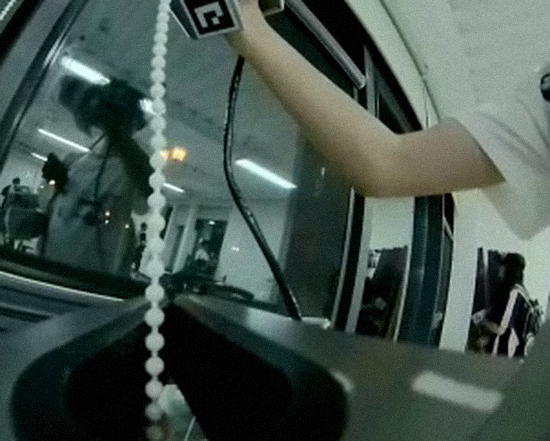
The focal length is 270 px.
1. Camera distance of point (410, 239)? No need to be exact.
Approx. 206 centimeters
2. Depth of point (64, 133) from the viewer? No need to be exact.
Approx. 22 centimeters
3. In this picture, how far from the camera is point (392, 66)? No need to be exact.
Approx. 99 centimeters
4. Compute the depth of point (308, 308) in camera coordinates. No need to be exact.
Approx. 64 centimeters
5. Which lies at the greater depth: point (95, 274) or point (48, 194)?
Point (95, 274)
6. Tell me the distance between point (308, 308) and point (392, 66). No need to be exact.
Approx. 93 centimeters
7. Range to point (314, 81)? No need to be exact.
Approx. 30 centimeters
